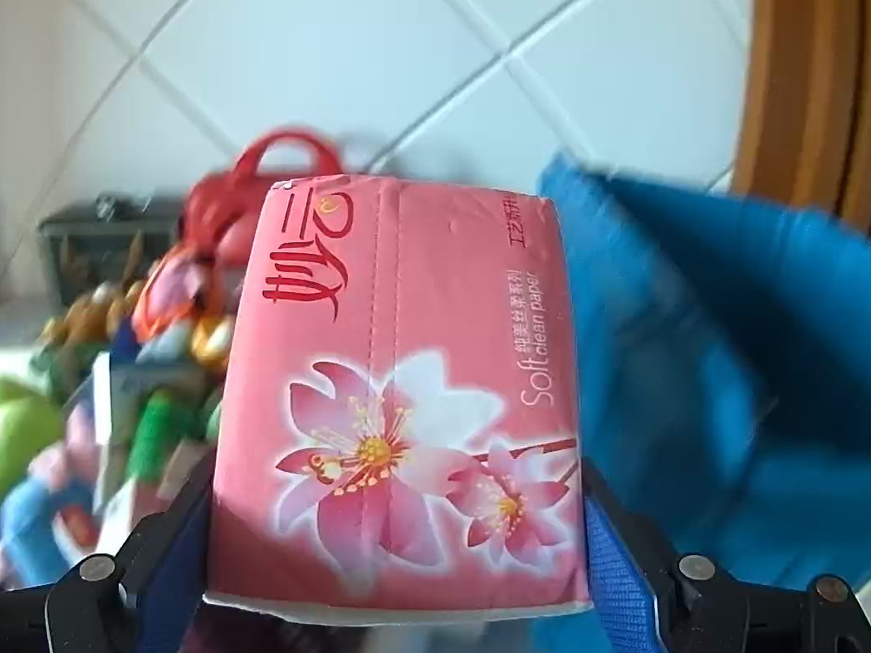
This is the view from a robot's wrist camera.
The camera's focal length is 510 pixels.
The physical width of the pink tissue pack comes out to 7.8 cm.
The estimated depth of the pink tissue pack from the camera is 9.9 cm.
